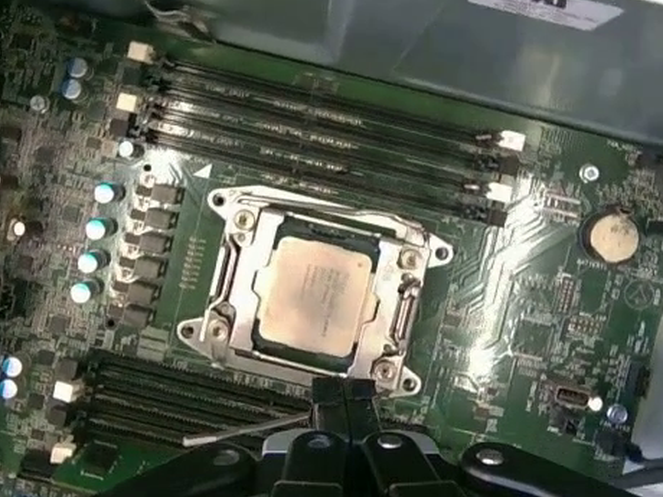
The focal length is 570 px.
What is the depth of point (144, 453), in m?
0.231
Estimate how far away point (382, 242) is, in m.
0.230
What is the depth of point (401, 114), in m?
0.234
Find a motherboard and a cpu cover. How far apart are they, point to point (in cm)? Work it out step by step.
Motherboard: at (526, 306), depth ≈ 23.6 cm
Cpu cover: at (402, 306), depth ≈ 23.0 cm
Difference across the image ≈ 5.3 cm
Depth difference = 23.6 - 23.0 = 0.6 cm
Distance = √(difference across the image² + depth difference²) = √(5.3² + 0.6²) = 5.3 cm
